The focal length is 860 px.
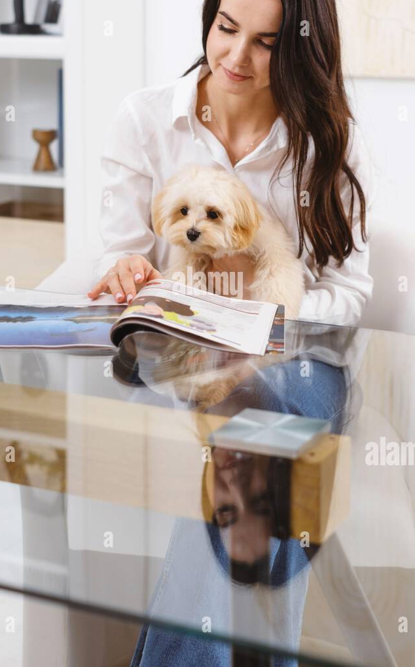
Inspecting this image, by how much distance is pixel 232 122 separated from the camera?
1708 mm

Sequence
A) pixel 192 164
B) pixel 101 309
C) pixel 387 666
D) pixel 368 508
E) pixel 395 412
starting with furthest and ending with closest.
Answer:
pixel 192 164 → pixel 101 309 → pixel 395 412 → pixel 368 508 → pixel 387 666

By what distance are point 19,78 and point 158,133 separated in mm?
1158

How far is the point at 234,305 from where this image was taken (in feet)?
4.47

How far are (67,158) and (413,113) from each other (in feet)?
3.40

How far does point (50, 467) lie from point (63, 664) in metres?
0.57

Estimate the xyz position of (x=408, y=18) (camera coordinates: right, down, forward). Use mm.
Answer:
(524, -823, 2241)

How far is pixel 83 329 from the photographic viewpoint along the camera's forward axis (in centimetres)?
126

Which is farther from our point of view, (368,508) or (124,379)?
(124,379)

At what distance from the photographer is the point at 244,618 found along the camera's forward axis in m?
0.68

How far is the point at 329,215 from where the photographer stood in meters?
1.63

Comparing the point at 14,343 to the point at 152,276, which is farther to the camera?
the point at 152,276

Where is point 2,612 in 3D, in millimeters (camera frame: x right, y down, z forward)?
(-446, 605, 1893)

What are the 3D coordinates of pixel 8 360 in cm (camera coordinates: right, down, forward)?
(-27, 4, 119)

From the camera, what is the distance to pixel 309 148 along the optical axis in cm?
167

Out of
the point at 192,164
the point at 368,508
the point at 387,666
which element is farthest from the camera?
the point at 192,164

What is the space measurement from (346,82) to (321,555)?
181cm

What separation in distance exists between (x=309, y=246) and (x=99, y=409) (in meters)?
0.81

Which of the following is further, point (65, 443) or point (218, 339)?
point (218, 339)

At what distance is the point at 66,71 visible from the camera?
8.42 ft

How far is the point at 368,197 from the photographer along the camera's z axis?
1733mm

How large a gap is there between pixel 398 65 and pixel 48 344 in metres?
1.49

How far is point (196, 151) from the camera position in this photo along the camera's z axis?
5.60 feet
